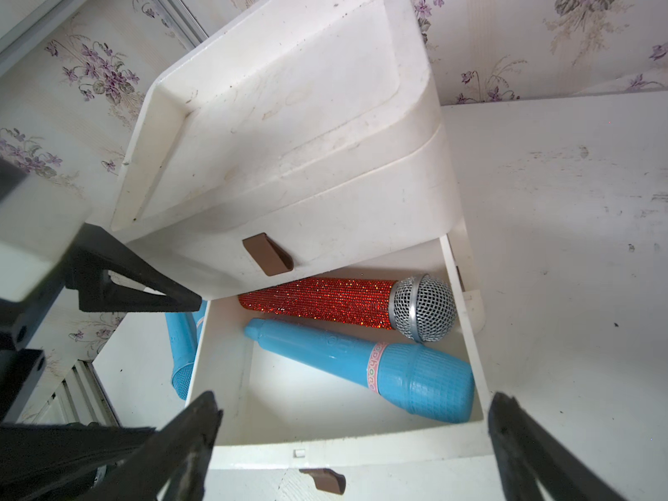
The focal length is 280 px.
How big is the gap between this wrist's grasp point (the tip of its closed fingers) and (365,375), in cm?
13.8

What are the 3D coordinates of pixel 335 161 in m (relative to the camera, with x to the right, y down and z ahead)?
(0.001, -0.044, 0.147)

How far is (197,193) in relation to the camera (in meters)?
0.222

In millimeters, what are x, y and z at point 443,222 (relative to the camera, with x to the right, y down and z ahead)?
(75, -18, 188)

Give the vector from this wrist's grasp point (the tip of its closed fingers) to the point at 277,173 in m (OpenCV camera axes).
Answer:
(-0.036, -0.090, 0.061)

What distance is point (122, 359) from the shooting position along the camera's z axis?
59.3cm

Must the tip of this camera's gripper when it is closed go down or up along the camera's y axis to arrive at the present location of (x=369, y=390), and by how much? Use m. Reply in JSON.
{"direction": "down", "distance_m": 0.066}

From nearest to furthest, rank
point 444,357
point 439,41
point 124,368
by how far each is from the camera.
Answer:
point 444,357 < point 439,41 < point 124,368

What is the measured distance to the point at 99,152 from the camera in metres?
0.639

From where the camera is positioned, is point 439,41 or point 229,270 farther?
point 439,41

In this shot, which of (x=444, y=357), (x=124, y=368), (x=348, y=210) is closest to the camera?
(x=348, y=210)

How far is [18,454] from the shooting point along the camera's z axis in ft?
0.420

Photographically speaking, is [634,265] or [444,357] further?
[634,265]

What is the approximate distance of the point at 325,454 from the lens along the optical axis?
18.2 cm

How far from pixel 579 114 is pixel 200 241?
484 millimetres

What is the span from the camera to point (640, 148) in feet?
0.998

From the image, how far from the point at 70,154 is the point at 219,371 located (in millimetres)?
617

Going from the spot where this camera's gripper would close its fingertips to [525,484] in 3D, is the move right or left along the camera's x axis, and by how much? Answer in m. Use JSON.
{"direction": "right", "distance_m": 0.047}

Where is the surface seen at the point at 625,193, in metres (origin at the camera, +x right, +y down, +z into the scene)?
(0.320, -0.059, 0.290)

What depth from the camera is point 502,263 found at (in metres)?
0.318

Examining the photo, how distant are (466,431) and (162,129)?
0.361m

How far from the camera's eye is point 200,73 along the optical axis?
0.974 feet

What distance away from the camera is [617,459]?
0.208 m

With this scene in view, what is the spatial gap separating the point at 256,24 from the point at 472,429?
13.22 inches

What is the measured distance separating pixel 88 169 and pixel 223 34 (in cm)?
55.4

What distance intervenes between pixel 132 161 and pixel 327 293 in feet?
0.704

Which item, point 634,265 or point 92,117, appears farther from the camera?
point 92,117
